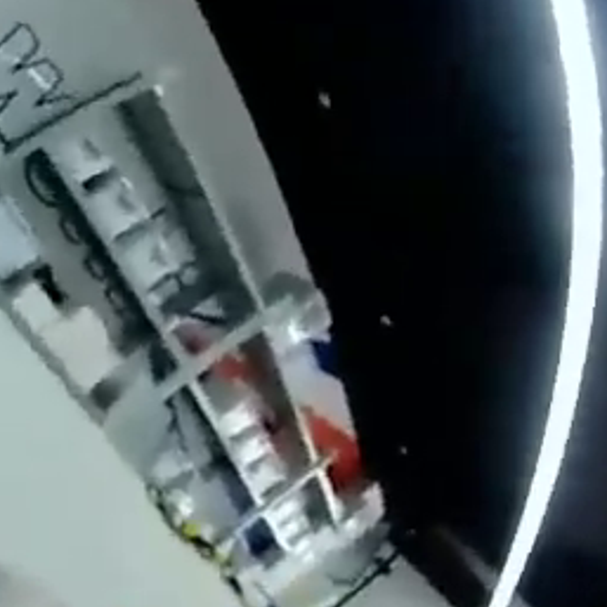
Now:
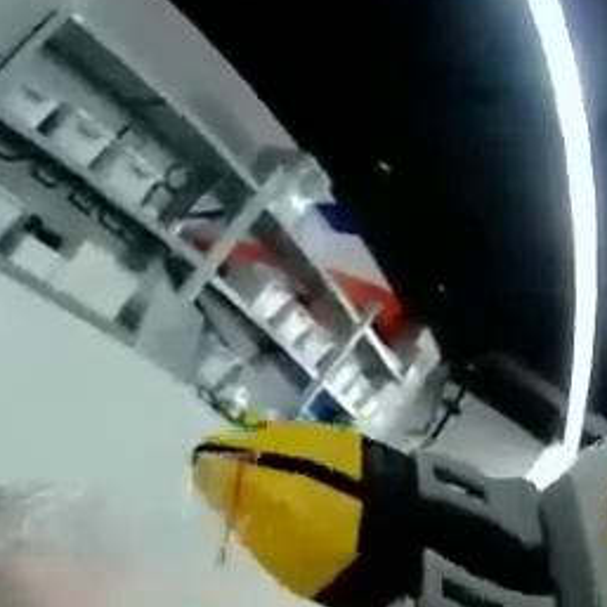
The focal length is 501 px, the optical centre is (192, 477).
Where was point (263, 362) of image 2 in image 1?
[212, 474]
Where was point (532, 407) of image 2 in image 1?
[461, 582]
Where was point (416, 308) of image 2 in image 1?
[373, 463]
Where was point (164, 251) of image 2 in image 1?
[155, 341]
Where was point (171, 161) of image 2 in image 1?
[190, 257]
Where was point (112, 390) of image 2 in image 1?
[75, 467]
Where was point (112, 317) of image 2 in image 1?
[88, 390]
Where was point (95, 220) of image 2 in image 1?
[102, 291]
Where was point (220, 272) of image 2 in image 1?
[200, 378]
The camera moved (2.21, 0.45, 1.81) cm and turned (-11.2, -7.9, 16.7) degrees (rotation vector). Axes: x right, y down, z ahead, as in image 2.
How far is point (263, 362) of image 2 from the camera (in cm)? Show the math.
In image 1: (212, 474)
Lens distortion: small
With the camera's turn undone = (212, 474) rotated by (11.2, 7.9, -16.7) degrees = (266, 359)
Shift in x = 266 - 263 = 3 px, too small to triangulate
Depth ≈ 371.9 cm
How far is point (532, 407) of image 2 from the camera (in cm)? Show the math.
In image 1: (461, 582)
Lens distortion: too large to triangulate
Depth ≈ 416.6 cm
